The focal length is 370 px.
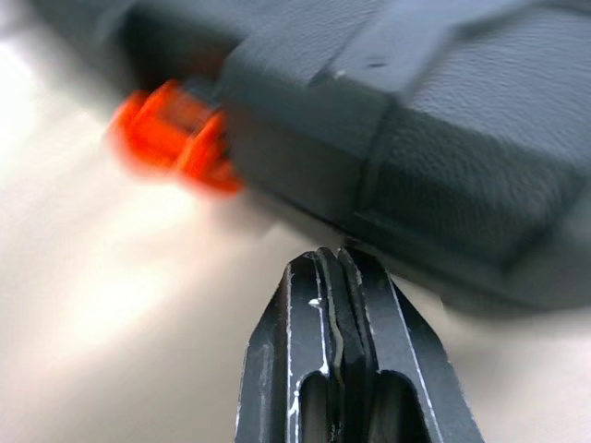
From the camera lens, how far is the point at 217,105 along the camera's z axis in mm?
75

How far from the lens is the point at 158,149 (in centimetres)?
8.3

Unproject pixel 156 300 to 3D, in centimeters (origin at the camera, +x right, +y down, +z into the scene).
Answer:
(-4.3, 2.5, 11.7)

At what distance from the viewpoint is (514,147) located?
5.5cm

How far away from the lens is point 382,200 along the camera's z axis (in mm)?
67

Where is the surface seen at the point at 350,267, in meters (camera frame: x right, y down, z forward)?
(0.012, 0.009, 0.075)

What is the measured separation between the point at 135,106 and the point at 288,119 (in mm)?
41

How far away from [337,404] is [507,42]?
6.9 centimetres

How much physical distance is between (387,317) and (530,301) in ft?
0.090

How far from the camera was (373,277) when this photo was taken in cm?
7.2

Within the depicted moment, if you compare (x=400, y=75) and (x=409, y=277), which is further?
(x=409, y=277)

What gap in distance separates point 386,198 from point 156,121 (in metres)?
0.054

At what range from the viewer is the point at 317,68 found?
0.209ft

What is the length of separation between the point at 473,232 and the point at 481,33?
3.5 centimetres

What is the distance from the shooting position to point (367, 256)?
7.7 cm

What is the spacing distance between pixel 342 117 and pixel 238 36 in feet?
0.095

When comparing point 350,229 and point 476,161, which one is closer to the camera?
point 476,161

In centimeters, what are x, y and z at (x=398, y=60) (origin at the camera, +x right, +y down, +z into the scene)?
(1.8, -2.8, 6.2)

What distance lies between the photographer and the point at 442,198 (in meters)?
0.061

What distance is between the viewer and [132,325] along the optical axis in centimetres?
11.4
